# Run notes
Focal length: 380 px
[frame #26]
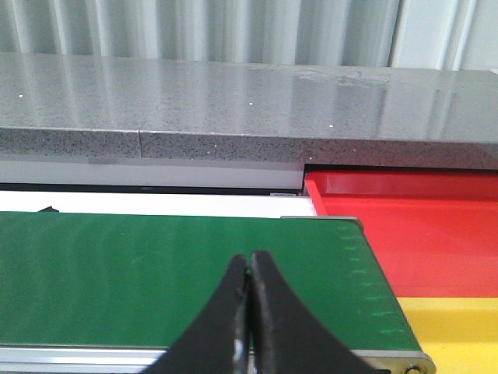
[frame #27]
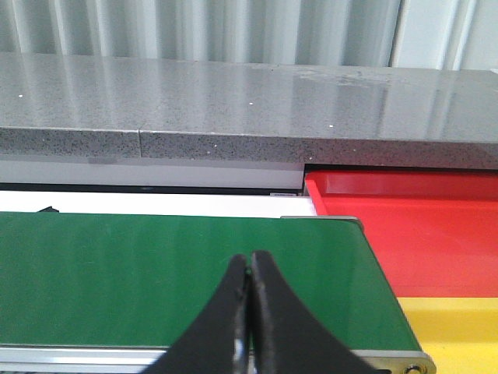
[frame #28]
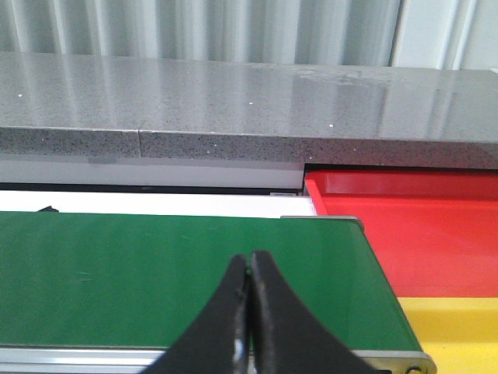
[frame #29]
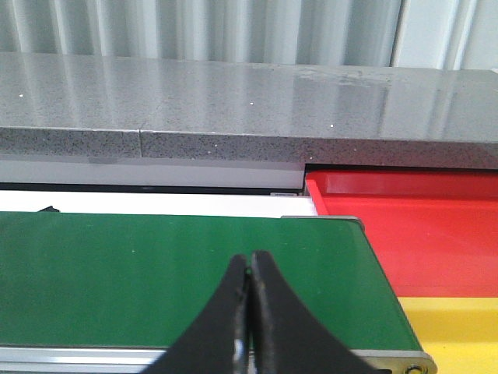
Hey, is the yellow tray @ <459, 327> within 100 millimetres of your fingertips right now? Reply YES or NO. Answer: NO.
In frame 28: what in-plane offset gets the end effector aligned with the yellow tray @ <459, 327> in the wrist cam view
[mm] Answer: Roughly 170 millimetres to the right and 154 millimetres down.
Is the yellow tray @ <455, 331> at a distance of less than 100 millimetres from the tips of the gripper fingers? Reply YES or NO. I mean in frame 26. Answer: NO.
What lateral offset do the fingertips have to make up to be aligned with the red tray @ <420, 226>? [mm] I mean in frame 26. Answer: It's 211 millimetres to the right.
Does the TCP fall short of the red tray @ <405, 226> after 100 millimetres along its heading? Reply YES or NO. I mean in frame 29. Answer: YES.
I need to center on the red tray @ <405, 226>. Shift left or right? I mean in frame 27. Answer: I'd say right.
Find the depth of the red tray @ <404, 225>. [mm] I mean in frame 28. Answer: About 480 millimetres.
